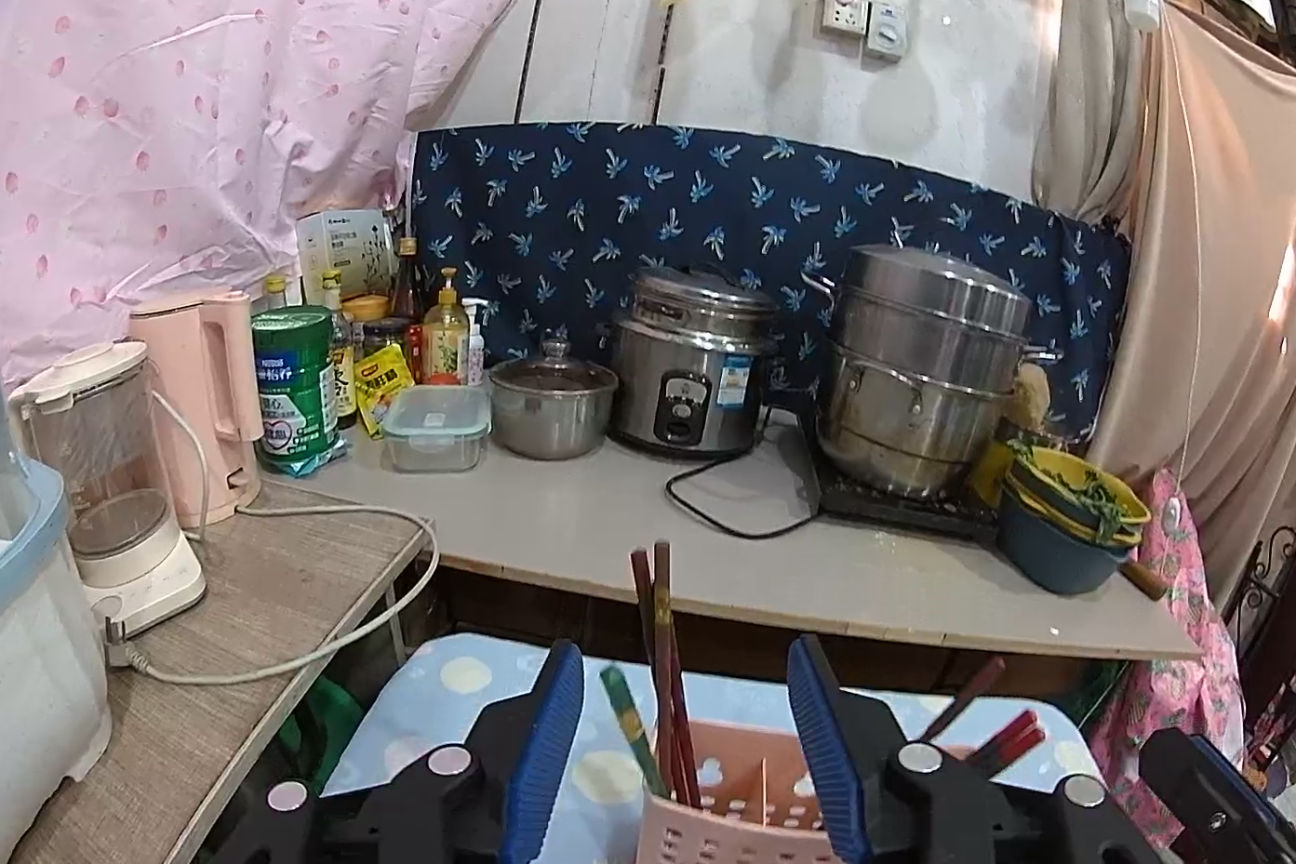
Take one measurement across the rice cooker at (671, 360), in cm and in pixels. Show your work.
Actual span ≈ 23.0 cm
Endpoints: (613, 349), (767, 378)
Apparent span = sqrt((767 - 613)^2 + (378 - 349)^2) = 157 px
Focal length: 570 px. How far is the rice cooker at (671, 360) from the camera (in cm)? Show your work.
Depth = focal length * actual span / apparent span = 570 * 23.0 / 157 = 83.5 cm
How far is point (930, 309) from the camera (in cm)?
63.1
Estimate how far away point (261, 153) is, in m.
0.535
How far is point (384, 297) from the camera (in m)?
0.894
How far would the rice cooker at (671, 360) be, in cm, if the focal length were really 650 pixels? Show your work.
Depth = focal length * actual span / apparent span = 650 * 23.0 / 157 = 95.2 cm
